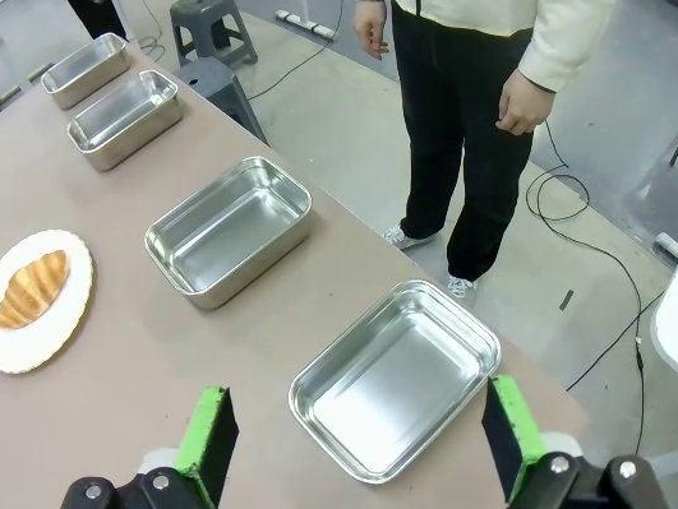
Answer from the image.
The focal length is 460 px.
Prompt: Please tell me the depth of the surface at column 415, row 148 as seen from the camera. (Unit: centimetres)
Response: about 123.1 cm

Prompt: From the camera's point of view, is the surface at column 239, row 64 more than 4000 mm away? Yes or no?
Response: no

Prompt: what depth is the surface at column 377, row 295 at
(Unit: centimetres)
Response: about 50.8 cm

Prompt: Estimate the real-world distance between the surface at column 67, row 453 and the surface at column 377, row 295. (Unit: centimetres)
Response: about 40.6 cm

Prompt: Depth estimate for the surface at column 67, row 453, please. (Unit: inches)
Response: about 16.9 in

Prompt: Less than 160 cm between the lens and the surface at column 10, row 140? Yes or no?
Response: yes

